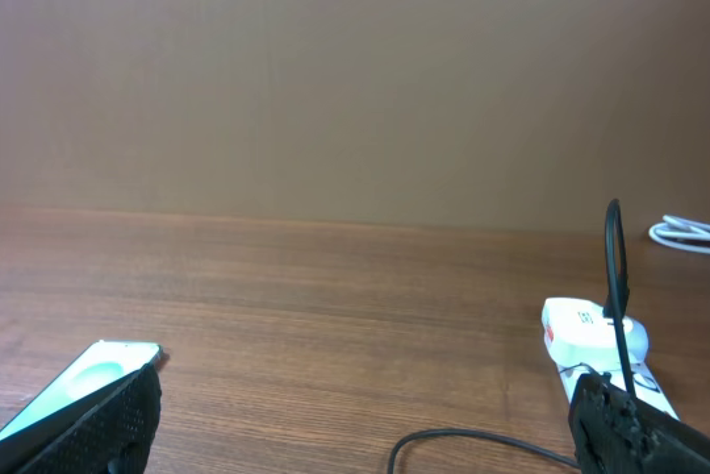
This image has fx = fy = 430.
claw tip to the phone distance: 0.361 m
